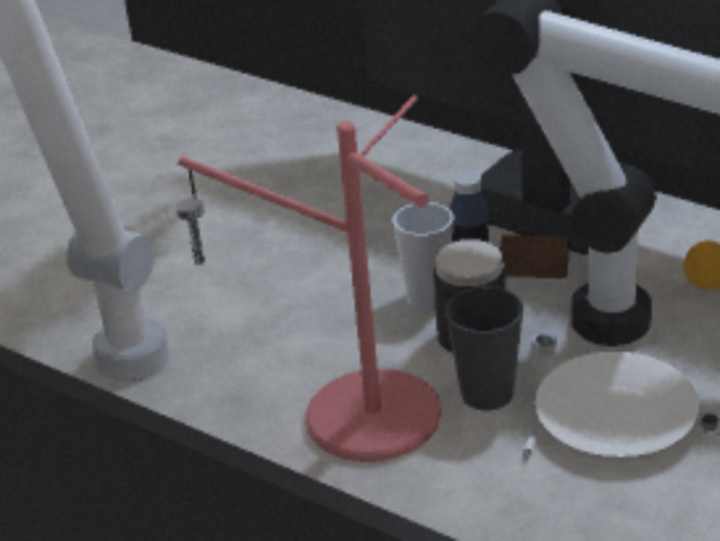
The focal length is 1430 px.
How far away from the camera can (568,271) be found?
166.4 centimetres

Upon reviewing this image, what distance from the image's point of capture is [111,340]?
5.088 feet

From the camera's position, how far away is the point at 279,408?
150.1 centimetres

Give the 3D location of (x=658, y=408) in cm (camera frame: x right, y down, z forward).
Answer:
(30.5, 14.1, 144.2)

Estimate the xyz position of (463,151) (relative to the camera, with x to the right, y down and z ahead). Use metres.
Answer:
(0.139, -0.160, 1.915)

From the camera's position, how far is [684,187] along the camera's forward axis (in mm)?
2012

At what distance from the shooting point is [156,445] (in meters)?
1.160

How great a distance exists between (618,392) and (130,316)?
0.515m

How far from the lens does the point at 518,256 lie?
165.1 centimetres

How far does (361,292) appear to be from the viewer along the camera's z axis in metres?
1.375

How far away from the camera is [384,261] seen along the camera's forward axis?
1.711 meters

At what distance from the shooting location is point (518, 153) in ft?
6.167

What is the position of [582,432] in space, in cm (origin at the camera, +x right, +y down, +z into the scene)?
(22.2, 16.3, 142.2)
